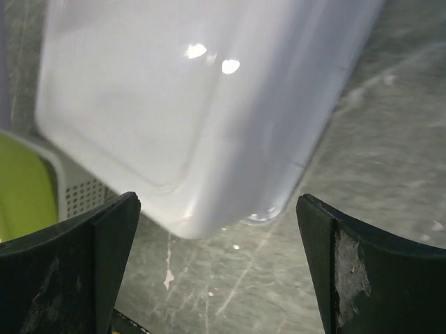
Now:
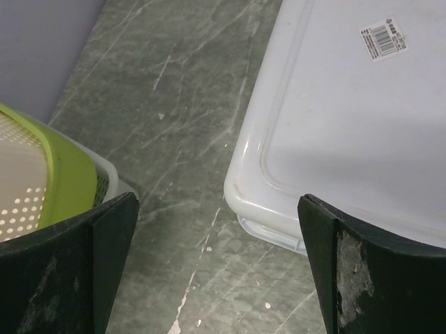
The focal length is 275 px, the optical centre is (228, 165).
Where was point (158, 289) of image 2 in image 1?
[147, 246]
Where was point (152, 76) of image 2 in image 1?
hidden
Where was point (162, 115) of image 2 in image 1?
hidden
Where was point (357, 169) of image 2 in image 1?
[236, 124]
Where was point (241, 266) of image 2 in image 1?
hidden
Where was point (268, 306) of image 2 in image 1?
[237, 247]
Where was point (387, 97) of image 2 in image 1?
[254, 19]
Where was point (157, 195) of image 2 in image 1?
hidden
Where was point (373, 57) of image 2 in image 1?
out of view
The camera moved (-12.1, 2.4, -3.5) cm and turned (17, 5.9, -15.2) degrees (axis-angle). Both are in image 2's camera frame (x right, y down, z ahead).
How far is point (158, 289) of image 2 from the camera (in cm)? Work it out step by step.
In image 1: (147, 246)
Lens distortion: small
Without the rotation = (147, 246) rotated by (-17, -5.9, 15.2) degrees = (67, 317)
Disparity in x = 67 − 158 = -91 px
Pixels from centre = 67 − 228 = -161 px
Depth = (focal length × move right − pixels from centre × move ahead) ÷ disparity = (275 × (-12.1) − (-161) × (-3.5)) ÷ (-91) = (-3327.5 − 563.5) ÷ (-91) = -3891 ÷ (-91) = 42.8 cm
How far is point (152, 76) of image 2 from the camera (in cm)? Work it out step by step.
In image 1: hidden, so can't triangulate
Depth by eye ≈ 55.0 cm
